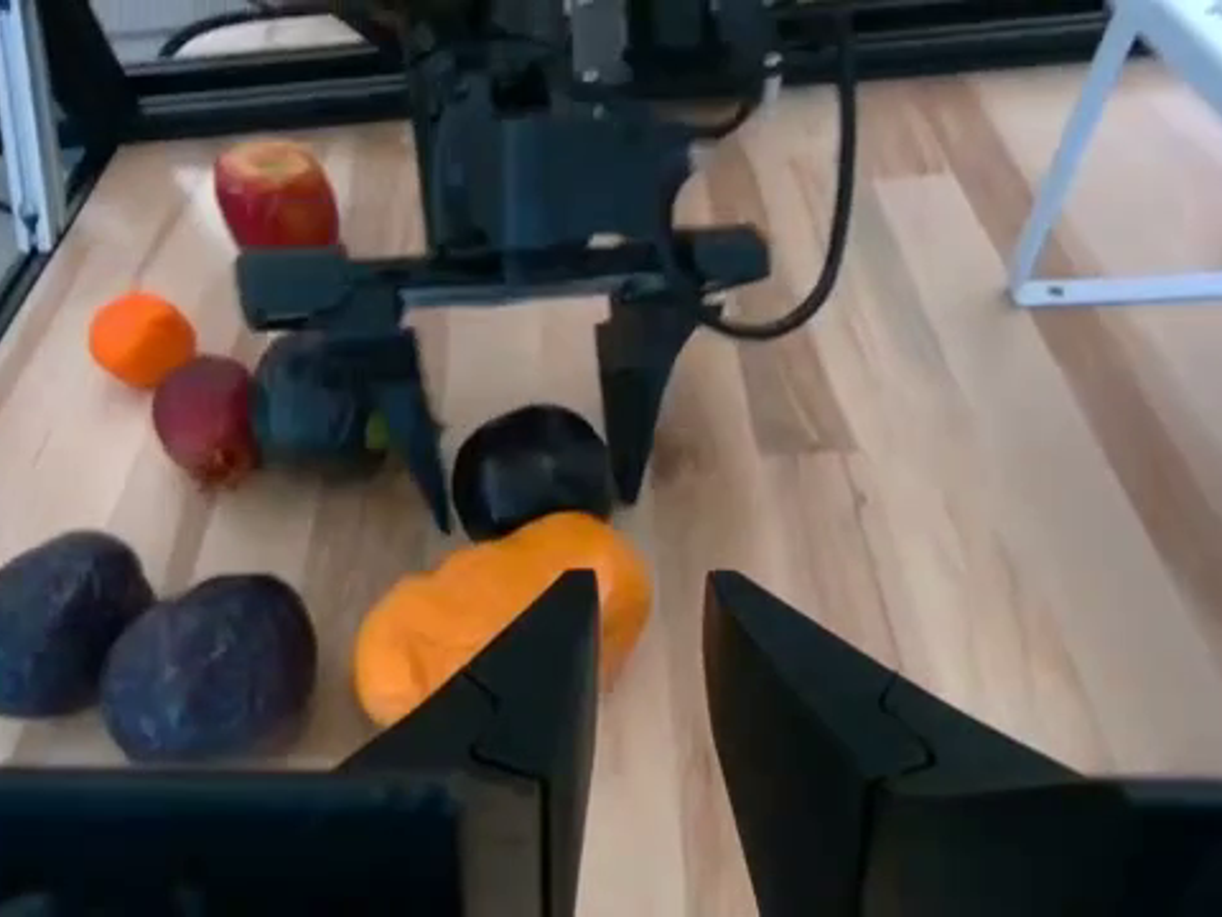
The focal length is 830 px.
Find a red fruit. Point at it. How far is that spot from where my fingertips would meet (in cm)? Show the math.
Where the fingertips would meet: at (654, 604), depth ≈ 10.9 cm
Red fruit: at (202, 396), depth ≈ 32.1 cm
Ahead = object depth − fingertip depth = 32.1 − 10.9 = 21.2 cm
Right of the fingertips ≈ -15.5 cm
Down from the fingertips ≈ -4.4 cm
Straight-line distance = √(ahead² + right² + down²) = √(21.2² + (-15.5)² + (-4.4)²) = 26.6 cm
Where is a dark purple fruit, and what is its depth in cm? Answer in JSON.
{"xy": [59, 599], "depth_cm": 25.0}
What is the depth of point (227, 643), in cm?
23.3
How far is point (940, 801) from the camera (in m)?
0.051
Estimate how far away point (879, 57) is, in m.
0.496
